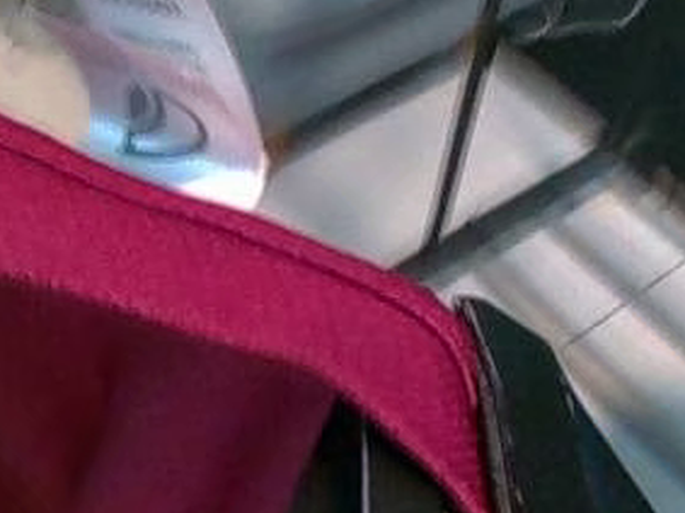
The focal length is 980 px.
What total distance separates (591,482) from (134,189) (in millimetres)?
45

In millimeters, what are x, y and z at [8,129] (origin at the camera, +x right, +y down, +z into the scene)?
(-31, -12, 89)

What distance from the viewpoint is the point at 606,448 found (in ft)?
0.259

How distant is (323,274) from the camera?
0.083 metres

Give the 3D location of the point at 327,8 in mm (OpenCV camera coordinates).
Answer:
(-14, -235, 909)

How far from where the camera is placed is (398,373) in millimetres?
78

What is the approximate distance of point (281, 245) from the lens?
0.276 feet

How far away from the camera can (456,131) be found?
0.826 m

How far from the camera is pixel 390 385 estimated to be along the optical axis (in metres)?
0.077

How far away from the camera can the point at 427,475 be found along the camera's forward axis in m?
0.074

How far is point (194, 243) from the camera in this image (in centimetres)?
8.3

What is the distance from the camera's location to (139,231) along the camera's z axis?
8.3 centimetres

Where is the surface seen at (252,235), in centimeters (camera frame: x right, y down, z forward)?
(-0.8, -0.2, 8.4)
